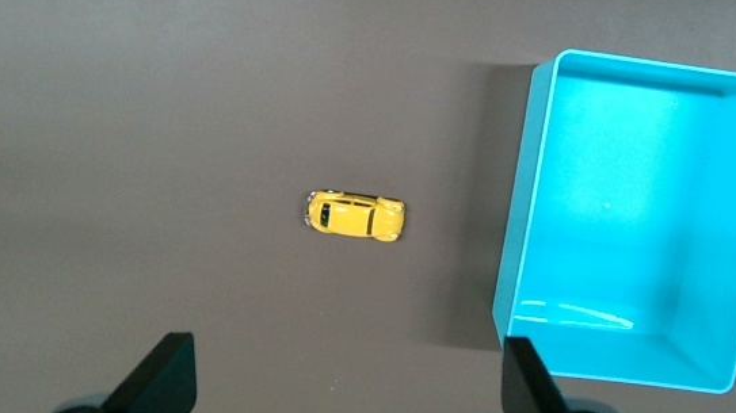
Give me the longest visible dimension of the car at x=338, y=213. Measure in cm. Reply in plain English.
End to end, the car at x=338, y=213 spans about 10.7 centimetres.
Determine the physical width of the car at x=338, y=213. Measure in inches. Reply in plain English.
The true width of the car at x=338, y=213 is 1.9 inches.
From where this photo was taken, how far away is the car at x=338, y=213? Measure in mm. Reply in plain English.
Looking through the camera, the car at x=338, y=213 is about 566 millimetres away.
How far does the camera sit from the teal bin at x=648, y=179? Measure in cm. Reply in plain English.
In this image, the depth of the teal bin at x=648, y=179 is roughly 60.4 centimetres.
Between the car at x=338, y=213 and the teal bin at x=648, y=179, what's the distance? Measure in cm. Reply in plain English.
The 3D distance between the car at x=338, y=213 and the teal bin at x=648, y=179 comes to 35.9 centimetres.
